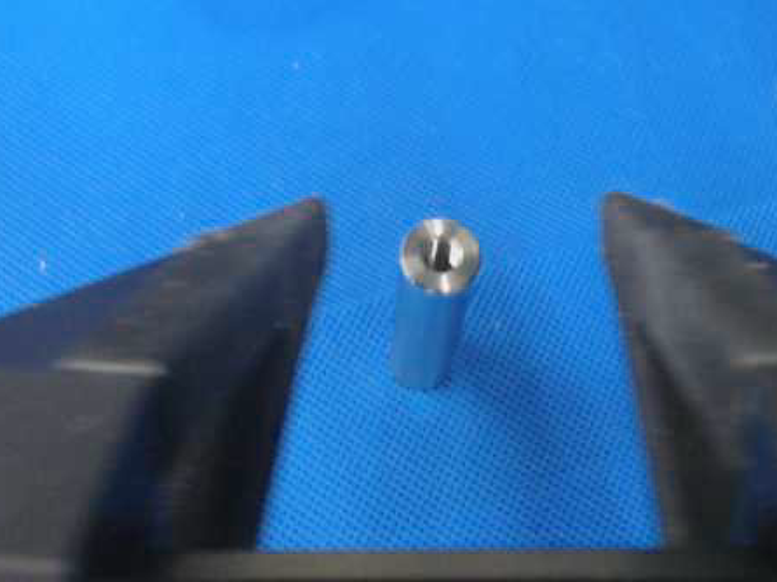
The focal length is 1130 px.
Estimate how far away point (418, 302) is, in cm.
16.9
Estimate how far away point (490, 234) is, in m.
0.219
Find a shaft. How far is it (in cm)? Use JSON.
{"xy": [427, 304], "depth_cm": 16.8}
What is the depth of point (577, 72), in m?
0.239
